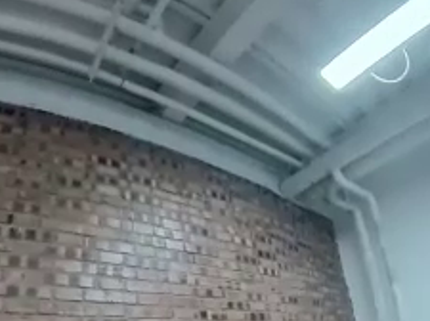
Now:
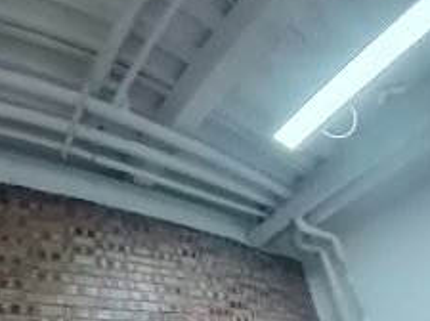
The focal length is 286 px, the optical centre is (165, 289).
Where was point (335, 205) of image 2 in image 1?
[374, 161]
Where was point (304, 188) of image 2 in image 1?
[344, 140]
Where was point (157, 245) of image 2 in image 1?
[185, 183]
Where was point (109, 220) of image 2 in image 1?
[136, 152]
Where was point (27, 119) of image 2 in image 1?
[53, 37]
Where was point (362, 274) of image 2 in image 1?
[395, 239]
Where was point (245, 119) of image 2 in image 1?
[287, 57]
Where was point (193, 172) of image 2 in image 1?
[229, 108]
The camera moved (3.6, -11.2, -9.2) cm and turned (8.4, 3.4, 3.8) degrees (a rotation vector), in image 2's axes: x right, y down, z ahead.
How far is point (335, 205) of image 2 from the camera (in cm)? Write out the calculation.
In image 1: (374, 161)
Lens distortion: too large to triangulate
Depth by eye ≈ 214.5 cm
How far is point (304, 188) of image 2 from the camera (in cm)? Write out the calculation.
In image 1: (344, 140)
Lens distortion: too large to triangulate
Depth by eye ≈ 213.6 cm
